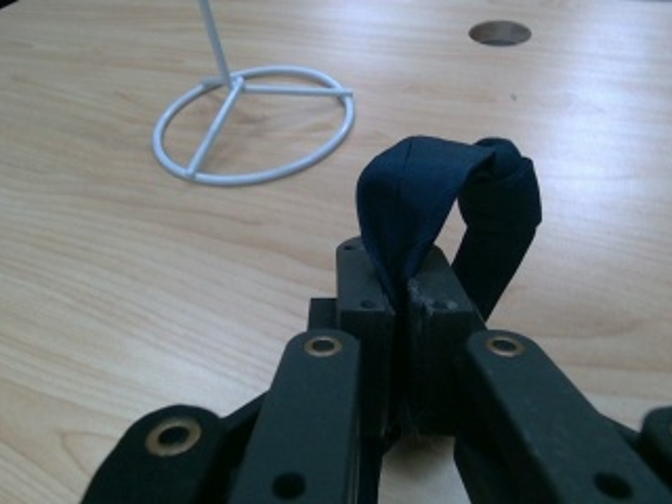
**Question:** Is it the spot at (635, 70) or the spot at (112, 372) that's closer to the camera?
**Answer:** spot at (112, 372)

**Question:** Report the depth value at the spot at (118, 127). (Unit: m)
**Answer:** 0.332

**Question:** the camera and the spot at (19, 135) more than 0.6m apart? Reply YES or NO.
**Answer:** NO

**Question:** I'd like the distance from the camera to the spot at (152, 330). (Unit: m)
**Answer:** 0.210

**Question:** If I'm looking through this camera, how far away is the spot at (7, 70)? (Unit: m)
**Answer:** 0.418

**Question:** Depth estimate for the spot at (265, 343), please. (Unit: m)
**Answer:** 0.199

